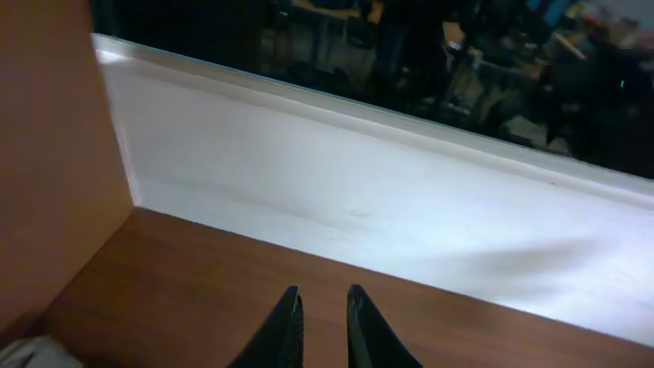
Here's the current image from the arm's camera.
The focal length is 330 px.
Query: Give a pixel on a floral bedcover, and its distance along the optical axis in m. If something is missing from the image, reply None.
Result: None
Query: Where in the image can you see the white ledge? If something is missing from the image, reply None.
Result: x=358, y=195
